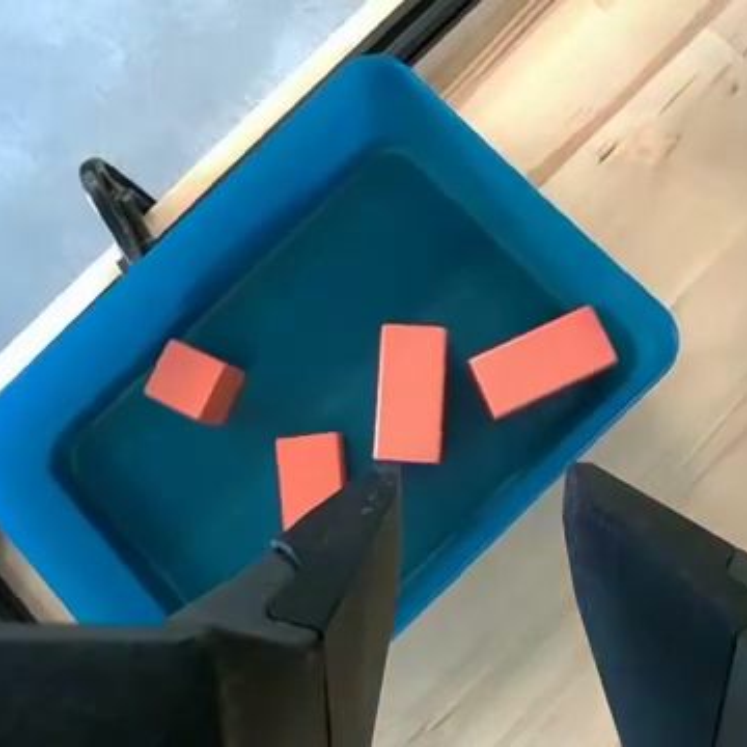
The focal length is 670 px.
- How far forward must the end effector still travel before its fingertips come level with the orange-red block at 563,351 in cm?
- around 19.1 cm
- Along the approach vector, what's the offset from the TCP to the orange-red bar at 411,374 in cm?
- around 18.8 cm
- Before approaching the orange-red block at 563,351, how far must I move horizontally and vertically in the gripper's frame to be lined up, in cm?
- 4.8 cm to the right, 3.6 cm down
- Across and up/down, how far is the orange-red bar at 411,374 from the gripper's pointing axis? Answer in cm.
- 2.0 cm to the left, 4.5 cm down
